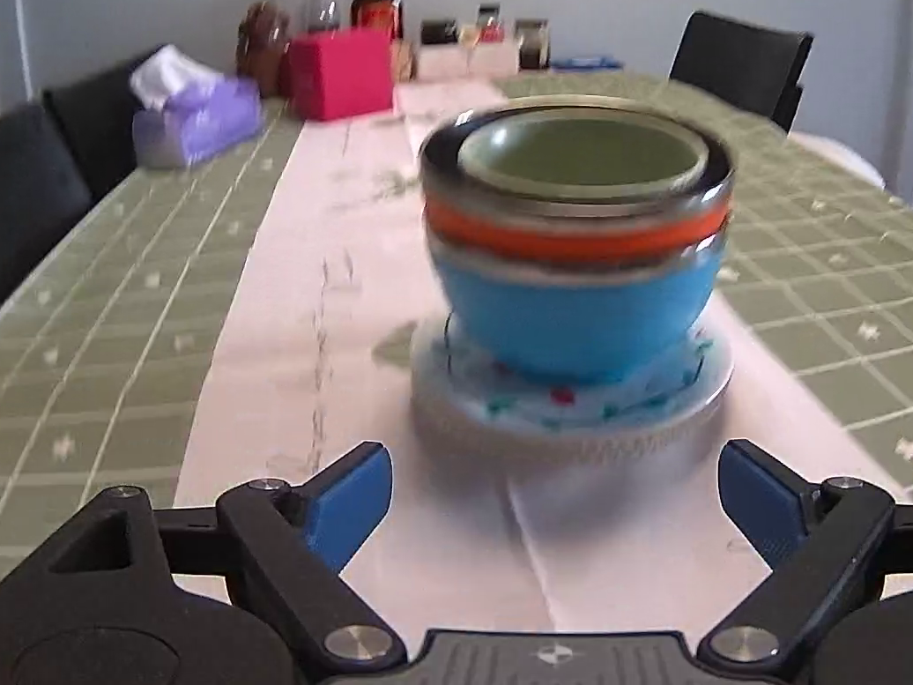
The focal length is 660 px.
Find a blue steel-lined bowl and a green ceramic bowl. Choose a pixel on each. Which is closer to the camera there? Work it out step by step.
Blue steel-lined bowl: pixel (558, 324), depth ≈ 23.3 cm
Green ceramic bowl: pixel (552, 153), depth ≈ 28.2 cm
Depths: 23.3 < 28.2
Closer: blue steel-lined bowl
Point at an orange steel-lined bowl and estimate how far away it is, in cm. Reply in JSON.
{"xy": [617, 245], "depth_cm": 21.7}
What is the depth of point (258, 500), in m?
0.09
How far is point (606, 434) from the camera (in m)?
0.25
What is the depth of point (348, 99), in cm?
84.0
